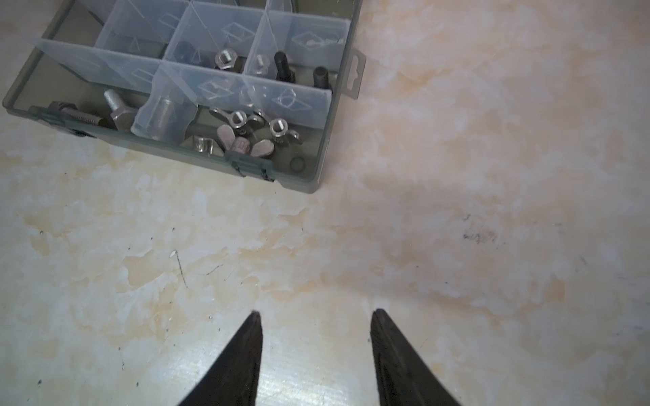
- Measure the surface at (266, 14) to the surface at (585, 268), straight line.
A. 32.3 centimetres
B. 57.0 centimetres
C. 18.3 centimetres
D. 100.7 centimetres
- A
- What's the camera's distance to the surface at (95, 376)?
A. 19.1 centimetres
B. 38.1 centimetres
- A
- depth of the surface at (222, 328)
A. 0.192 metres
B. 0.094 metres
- A
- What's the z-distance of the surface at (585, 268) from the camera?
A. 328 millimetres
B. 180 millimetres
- B
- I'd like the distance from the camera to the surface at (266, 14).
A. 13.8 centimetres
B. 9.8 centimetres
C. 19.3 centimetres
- C
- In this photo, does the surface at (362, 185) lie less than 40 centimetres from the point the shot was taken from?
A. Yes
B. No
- A
